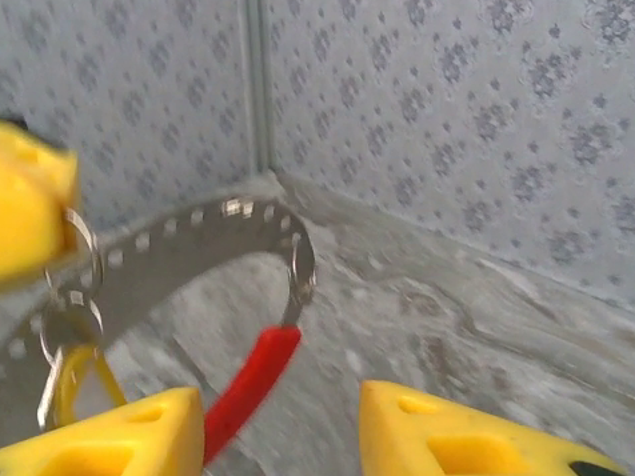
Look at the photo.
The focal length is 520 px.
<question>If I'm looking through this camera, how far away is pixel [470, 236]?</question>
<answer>It's roughly 0.736 meters from the lens.</answer>
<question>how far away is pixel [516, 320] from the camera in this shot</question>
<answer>0.580 meters.</answer>
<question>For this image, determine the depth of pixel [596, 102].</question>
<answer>It's 0.560 meters away.</answer>
